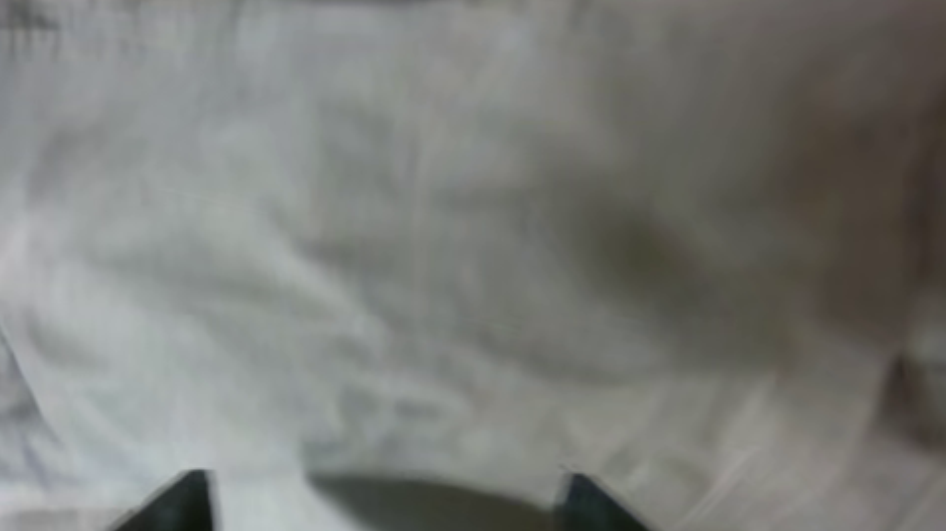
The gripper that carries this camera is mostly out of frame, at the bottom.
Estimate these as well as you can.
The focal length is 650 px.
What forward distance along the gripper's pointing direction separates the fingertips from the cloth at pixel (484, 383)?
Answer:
12.4 cm
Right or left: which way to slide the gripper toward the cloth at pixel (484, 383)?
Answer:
Right
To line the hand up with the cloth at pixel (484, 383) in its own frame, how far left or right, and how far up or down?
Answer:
3.4 cm to the right and 5.5 cm down
